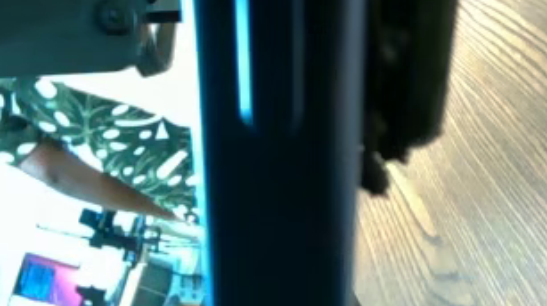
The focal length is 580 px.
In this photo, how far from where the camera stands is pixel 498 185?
365 mm

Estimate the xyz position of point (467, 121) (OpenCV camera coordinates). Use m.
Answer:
(0.142, -0.023, 0.415)

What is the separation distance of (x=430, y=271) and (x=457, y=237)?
3.7 centimetres

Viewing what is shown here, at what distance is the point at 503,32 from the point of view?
39.6 cm

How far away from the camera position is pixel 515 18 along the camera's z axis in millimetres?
386

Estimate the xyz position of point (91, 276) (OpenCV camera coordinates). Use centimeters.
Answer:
(-109.4, 73.8, 366.0)

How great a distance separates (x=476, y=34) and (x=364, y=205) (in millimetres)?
198

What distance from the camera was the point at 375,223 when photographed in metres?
0.521

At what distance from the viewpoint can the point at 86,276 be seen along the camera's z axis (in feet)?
11.998

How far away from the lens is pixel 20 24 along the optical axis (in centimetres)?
11.0

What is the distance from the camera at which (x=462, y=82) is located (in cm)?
43.3

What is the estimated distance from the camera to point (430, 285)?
413 mm

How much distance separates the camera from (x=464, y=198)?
0.396m

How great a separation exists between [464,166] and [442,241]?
0.055 metres

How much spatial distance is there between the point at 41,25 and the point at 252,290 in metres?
0.079

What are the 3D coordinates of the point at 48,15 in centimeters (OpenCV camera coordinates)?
(-4.3, -2.7, 11.1)
